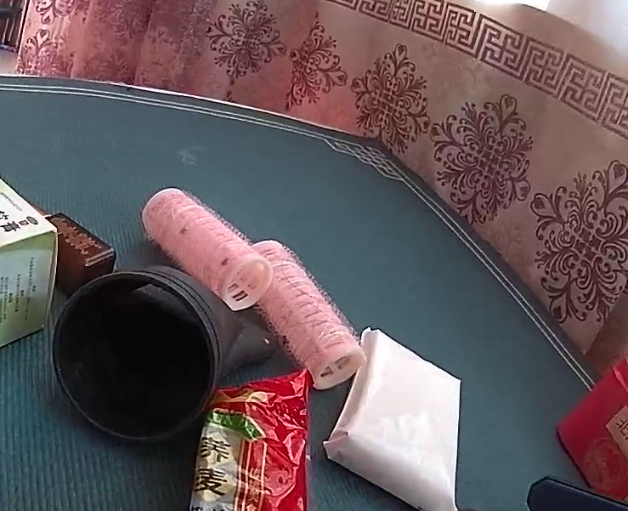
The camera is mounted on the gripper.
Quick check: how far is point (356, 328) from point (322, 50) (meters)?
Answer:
0.509 metres
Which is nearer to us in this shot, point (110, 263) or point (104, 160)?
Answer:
Point (110, 263)
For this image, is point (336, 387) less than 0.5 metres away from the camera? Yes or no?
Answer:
Yes
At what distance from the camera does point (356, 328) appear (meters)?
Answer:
0.261 metres
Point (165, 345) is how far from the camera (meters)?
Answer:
0.154 metres
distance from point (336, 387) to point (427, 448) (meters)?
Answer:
0.048 metres
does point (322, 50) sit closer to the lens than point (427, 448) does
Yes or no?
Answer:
No
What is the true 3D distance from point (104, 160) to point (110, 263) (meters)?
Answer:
0.135 metres
